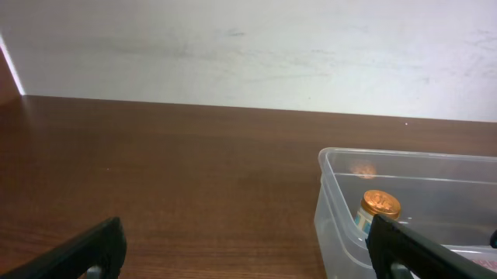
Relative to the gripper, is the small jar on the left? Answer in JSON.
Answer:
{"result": false}
